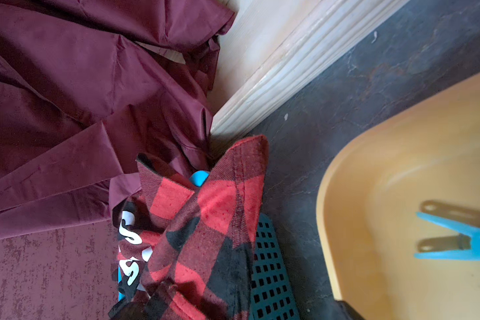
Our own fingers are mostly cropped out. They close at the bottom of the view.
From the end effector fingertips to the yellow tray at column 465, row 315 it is 6.1 inches.
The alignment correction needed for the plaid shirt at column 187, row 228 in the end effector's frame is 1.5 inches to the left and 0.8 inches down.
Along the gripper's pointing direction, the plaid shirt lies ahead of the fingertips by 3.4 inches.
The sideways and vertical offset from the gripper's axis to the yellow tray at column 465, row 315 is 5.7 inches to the right and 1.6 inches down.
